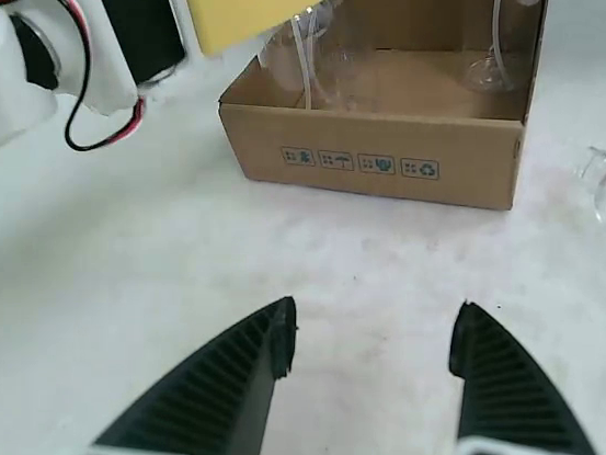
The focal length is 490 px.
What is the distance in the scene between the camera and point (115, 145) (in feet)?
1.288

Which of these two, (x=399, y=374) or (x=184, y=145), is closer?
(x=399, y=374)

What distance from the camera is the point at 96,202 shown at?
34.6cm

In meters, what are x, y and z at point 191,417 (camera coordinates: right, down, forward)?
(-0.020, 0.034, 0.090)

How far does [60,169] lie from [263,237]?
0.190 meters

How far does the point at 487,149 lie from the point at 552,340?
89 millimetres

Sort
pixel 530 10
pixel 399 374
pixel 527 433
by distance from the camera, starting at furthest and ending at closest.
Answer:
pixel 530 10, pixel 399 374, pixel 527 433

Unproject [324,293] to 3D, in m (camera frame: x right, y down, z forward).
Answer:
(0.011, 0.034, 0.252)

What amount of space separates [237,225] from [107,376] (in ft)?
0.357

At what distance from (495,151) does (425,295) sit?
0.247ft

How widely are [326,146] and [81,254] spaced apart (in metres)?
0.165

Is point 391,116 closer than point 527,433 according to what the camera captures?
No

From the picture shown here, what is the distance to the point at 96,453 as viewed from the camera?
7.5cm

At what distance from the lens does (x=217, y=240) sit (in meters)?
0.296

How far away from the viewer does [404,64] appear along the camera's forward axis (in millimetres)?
367

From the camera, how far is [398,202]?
279 mm

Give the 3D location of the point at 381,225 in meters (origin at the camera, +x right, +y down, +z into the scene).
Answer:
(0.044, -0.001, 0.274)

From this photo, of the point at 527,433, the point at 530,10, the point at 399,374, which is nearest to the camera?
the point at 527,433

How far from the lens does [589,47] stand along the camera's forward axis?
349 mm

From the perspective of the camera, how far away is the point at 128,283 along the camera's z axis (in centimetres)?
28.4

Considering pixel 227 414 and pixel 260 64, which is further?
pixel 260 64

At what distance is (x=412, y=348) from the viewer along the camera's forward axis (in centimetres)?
22.1

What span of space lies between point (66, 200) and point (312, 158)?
0.617 feet
